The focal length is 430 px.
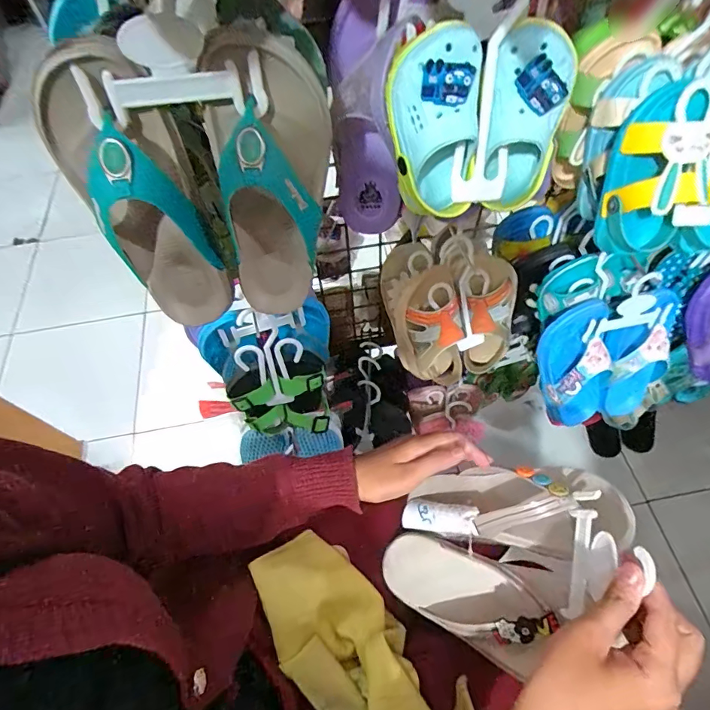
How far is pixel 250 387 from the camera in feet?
1.89

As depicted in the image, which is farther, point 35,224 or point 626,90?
point 35,224

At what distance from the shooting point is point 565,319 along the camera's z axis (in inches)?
21.38

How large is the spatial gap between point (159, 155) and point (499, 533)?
1.369 ft

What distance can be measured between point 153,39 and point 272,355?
1.169 feet

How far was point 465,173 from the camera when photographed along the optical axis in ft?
1.06

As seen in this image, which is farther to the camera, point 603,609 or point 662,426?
point 662,426

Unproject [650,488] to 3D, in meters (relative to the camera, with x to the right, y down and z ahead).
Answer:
(0.702, 0.317, 1.026)

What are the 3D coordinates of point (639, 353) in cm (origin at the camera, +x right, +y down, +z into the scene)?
(36.7, -0.2, 55.9)

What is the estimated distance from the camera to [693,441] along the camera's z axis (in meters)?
1.05

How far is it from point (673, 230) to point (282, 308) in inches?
13.65

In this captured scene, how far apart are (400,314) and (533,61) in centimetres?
34.5

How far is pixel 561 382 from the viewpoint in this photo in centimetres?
57.5

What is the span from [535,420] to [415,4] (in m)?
1.02

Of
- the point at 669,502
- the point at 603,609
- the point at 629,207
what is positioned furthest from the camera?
the point at 669,502

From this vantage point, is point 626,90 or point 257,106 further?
point 626,90

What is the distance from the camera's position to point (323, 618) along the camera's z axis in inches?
15.73

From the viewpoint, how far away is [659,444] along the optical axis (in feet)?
3.47

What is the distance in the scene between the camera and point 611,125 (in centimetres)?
37.3

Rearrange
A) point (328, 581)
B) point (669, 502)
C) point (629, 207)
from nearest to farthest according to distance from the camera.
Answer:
point (629, 207) < point (328, 581) < point (669, 502)

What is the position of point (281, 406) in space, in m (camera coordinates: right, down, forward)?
(-0.102, 0.072, 0.603)

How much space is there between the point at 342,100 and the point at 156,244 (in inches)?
7.69

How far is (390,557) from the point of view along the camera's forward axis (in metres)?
0.42
